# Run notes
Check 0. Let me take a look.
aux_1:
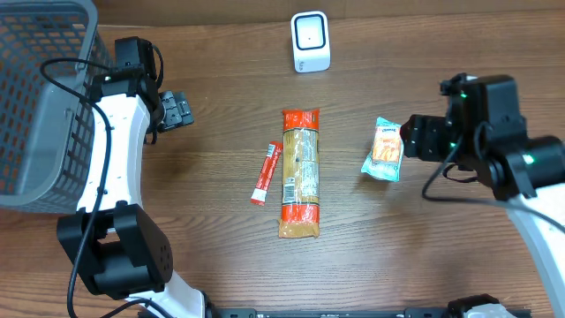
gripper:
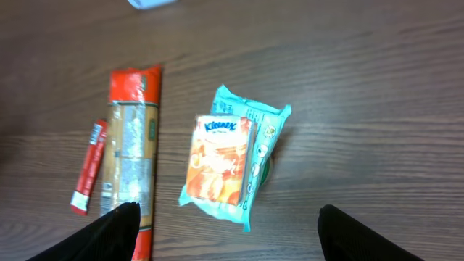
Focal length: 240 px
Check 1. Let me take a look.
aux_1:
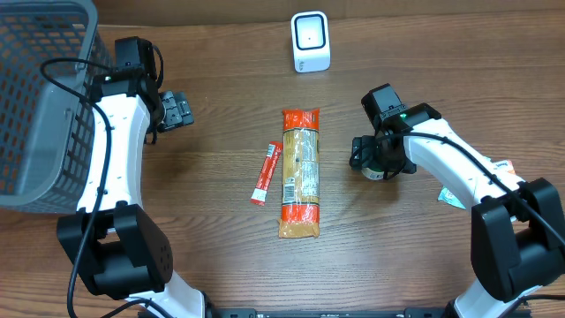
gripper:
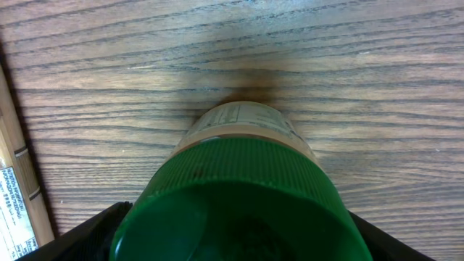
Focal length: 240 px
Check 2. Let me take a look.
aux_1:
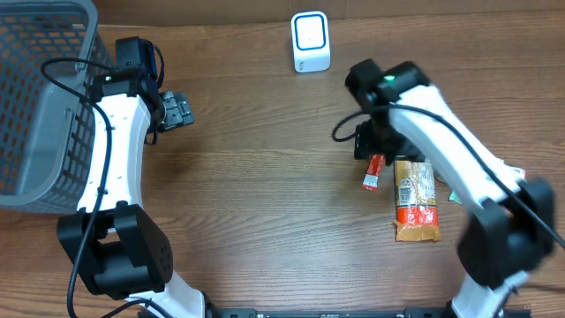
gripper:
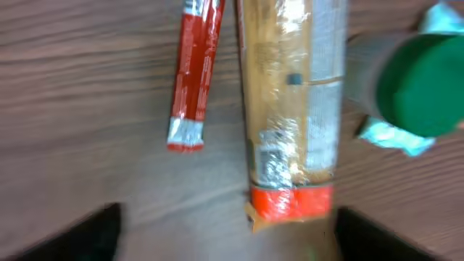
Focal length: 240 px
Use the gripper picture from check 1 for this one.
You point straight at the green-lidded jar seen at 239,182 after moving 0.3 centimeters to the right and 3.7 centimeters up.
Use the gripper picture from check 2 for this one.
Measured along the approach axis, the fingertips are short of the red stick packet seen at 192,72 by 11.8 centimeters.
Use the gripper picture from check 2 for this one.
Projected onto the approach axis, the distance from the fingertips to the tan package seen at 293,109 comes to 10.7 centimeters.
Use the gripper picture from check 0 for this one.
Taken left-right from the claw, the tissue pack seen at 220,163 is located 0.9 centimeters to the left.
